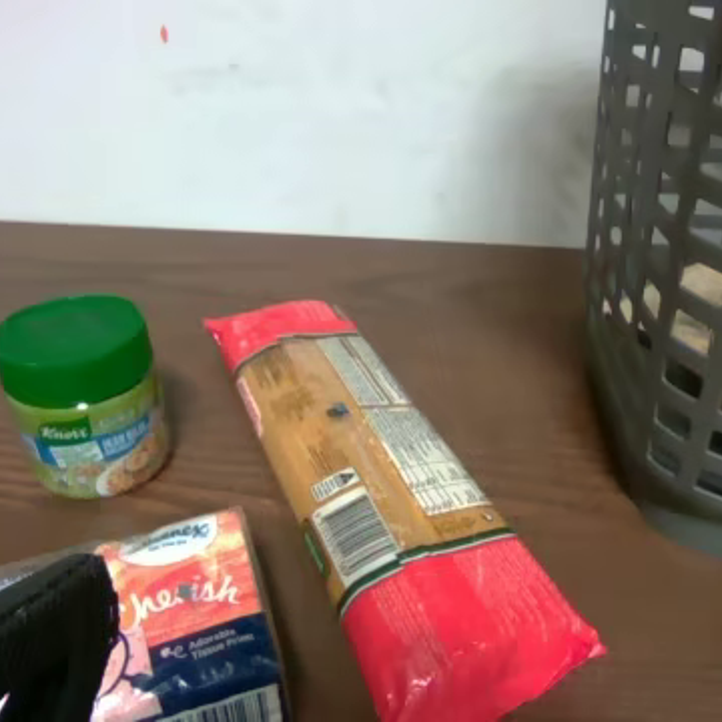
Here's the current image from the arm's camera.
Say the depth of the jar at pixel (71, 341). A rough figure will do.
The camera is 11 in from the jar at pixel (71, 341).
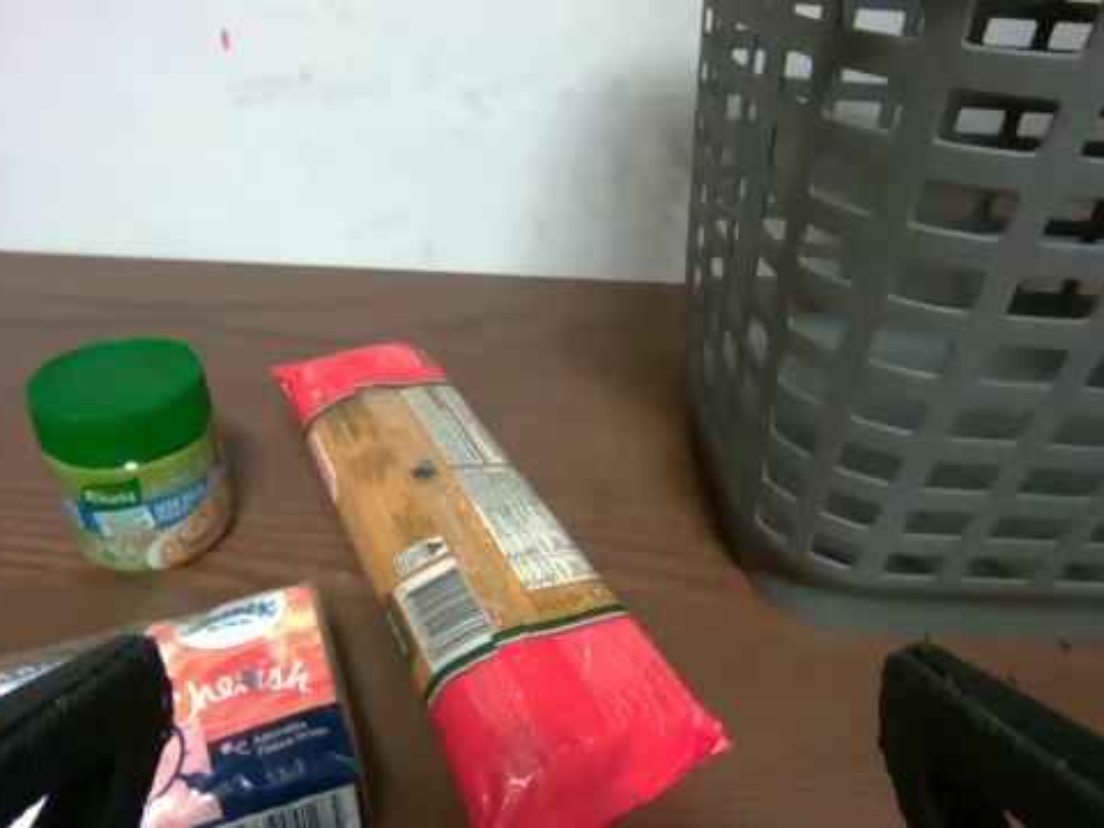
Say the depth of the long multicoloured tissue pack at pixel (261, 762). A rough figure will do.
The camera is 8 in from the long multicoloured tissue pack at pixel (261, 762).
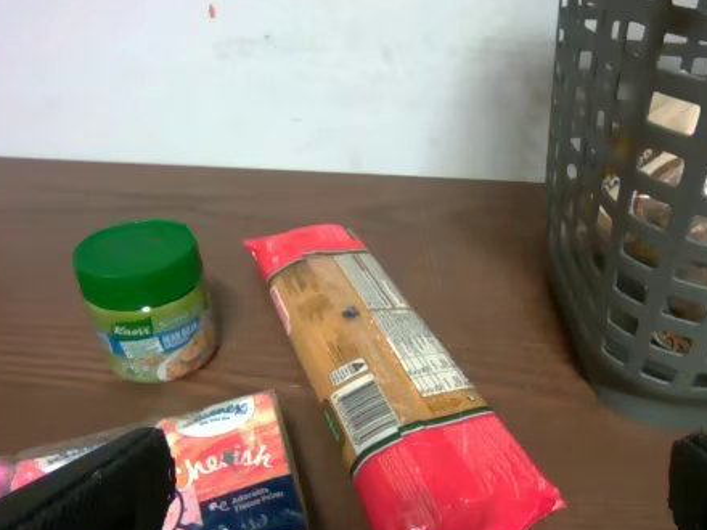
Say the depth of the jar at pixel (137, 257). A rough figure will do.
The camera is 11 in from the jar at pixel (137, 257).
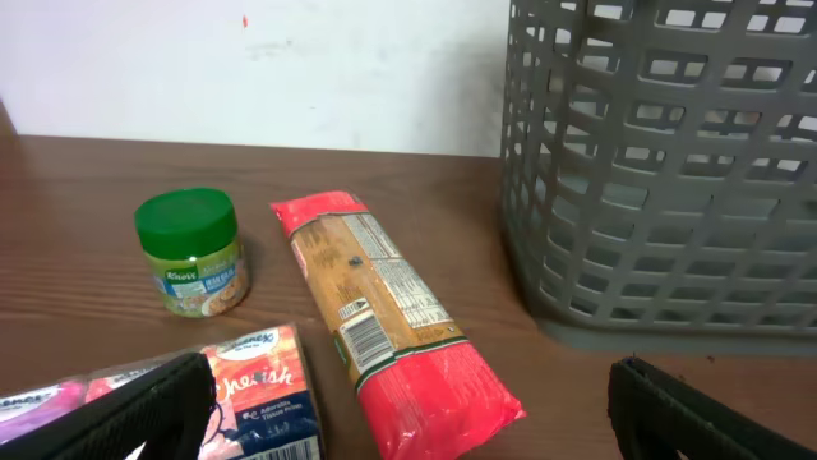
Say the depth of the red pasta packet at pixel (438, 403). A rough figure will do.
The camera is 9 in from the red pasta packet at pixel (438, 403).
